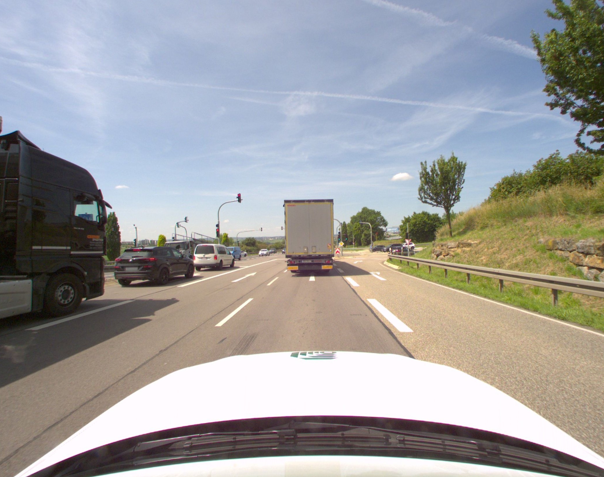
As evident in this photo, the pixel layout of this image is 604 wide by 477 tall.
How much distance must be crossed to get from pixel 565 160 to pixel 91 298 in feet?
70.0

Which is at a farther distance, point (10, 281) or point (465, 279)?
point (465, 279)

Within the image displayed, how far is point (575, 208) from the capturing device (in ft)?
35.8

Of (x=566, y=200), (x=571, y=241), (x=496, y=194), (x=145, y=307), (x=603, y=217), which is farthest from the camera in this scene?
(x=496, y=194)

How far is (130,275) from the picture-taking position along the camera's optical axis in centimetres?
1136

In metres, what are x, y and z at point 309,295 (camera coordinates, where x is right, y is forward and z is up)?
(0.24, 8.88, -1.78)

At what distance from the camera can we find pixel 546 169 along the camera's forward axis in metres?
13.6

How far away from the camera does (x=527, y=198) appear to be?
14.7m

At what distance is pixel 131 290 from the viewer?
10731 mm

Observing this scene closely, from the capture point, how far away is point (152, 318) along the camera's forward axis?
20.9 ft

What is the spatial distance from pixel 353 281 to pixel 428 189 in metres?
10.2

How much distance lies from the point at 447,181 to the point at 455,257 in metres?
5.05

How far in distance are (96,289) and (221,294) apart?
3371 millimetres

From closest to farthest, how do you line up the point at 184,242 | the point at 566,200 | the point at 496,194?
the point at 566,200 < the point at 496,194 < the point at 184,242

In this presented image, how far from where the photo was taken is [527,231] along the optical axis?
1251cm

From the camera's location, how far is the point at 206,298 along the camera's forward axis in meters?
8.75

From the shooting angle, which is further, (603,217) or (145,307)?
(603,217)

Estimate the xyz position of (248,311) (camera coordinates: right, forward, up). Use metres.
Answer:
(-1.31, 6.98, -1.79)

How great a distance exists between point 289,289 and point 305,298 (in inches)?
74.2

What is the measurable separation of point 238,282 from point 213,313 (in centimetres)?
624

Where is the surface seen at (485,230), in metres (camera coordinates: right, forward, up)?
(10.72, 16.17, 0.46)

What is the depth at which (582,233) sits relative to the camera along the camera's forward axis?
8.59 metres

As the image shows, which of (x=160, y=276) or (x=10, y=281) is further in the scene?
(x=160, y=276)
